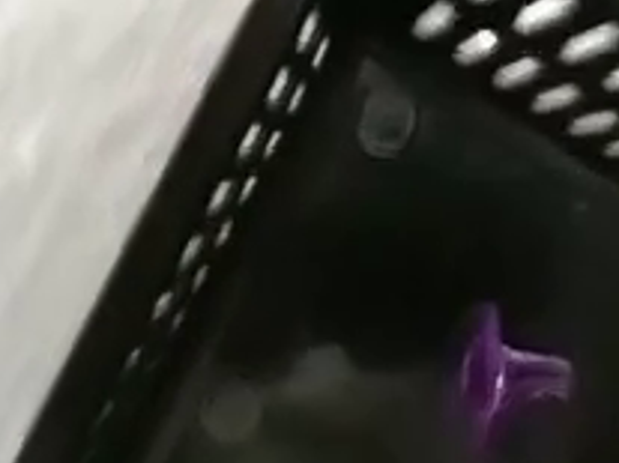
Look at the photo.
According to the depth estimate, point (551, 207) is 0.157 meters from the camera.
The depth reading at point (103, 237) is 0.156 meters.
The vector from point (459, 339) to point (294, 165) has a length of 0.039 meters.
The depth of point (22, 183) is 0.154 meters.
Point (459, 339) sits 0.159 meters from the camera.
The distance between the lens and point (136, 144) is 0.154 meters.
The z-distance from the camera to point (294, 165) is 0.153 meters.
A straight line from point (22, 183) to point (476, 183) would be 0.067 meters long.
